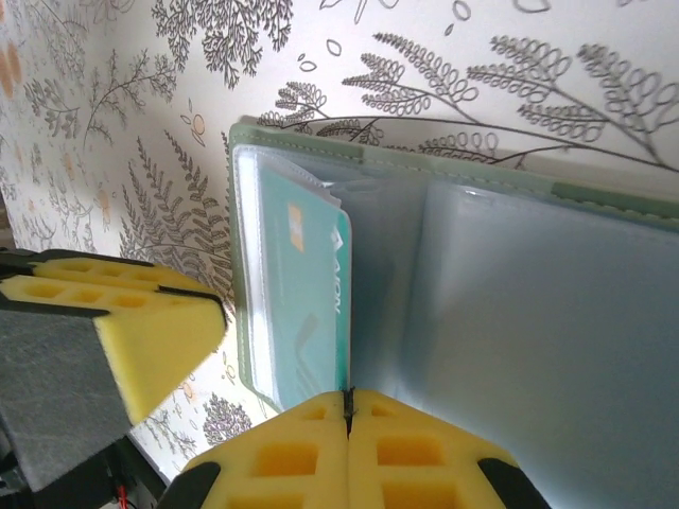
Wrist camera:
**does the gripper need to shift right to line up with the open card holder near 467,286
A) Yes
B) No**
A

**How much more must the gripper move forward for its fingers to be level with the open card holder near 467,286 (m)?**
0.009 meters

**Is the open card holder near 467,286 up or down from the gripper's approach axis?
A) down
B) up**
B

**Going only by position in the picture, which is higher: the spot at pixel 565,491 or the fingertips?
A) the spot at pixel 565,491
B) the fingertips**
B

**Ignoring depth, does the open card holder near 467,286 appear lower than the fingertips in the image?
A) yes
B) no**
B

